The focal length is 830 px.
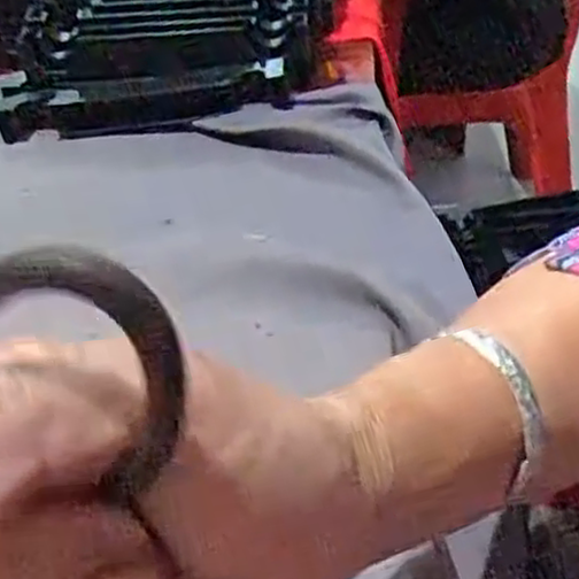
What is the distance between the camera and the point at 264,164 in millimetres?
507

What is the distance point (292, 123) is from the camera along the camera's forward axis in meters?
0.525

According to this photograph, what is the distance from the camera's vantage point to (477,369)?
233 mm

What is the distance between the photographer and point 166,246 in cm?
45.3

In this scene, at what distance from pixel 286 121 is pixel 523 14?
582 millimetres

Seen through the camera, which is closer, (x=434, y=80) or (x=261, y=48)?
(x=261, y=48)

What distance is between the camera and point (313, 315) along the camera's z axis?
15.59 inches

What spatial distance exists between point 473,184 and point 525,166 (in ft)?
0.312

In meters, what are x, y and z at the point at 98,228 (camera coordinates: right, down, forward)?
(-0.109, -0.035, 0.482)

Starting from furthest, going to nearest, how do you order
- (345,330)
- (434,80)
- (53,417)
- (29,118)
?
1. (434,80)
2. (29,118)
3. (345,330)
4. (53,417)

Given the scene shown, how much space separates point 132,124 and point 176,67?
4.9 centimetres

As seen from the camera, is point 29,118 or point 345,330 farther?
point 29,118

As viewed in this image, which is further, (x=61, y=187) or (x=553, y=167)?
(x=553, y=167)

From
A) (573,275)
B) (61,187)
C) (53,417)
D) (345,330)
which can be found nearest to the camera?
(53,417)

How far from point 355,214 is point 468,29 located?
1.882 feet

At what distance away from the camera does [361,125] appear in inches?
21.31

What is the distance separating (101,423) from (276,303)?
27.1 centimetres

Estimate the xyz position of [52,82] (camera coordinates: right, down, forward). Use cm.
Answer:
(-16.2, -14.2, 57.4)

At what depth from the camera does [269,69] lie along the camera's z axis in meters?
0.560

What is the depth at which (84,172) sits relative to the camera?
0.532 metres

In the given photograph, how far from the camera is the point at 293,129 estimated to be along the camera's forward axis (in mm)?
521

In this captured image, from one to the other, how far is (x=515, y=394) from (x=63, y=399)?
14.6cm

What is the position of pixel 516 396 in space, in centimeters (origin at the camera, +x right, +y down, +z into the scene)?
(6.4, 3.0, 23.4)
